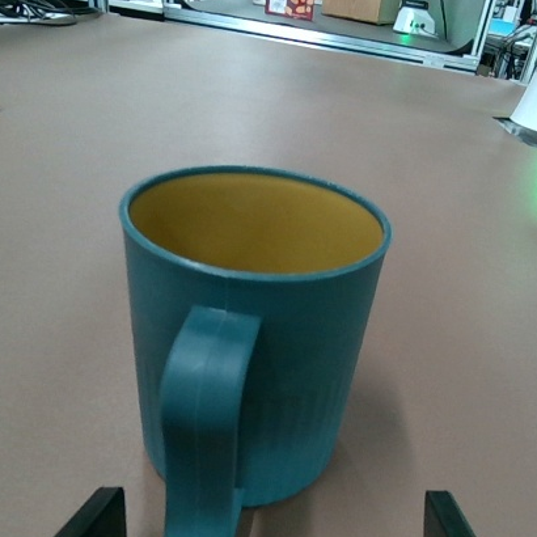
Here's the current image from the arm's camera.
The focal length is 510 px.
| the cup tip-to-tip length | 11.7 centimetres |
